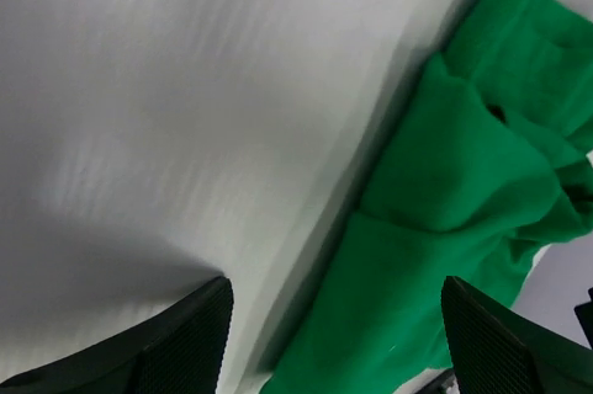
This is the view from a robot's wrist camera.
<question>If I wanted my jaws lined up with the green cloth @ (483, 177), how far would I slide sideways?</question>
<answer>About 5.0 cm to the right.</answer>
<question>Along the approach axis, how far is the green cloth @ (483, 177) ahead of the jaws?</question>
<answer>It's 3.3 cm.</answer>
